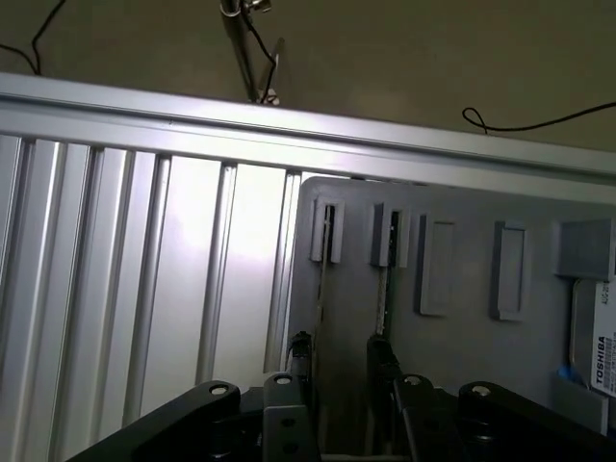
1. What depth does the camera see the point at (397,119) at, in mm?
It's about 1127mm away.
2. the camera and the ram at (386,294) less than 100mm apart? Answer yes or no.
no
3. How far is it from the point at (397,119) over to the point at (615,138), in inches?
approx 27.4in
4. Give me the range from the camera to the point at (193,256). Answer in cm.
Close to 22.6cm.
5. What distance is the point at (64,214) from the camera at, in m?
The depth is 0.221m.
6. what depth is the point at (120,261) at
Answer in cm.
It's 22.3cm away.
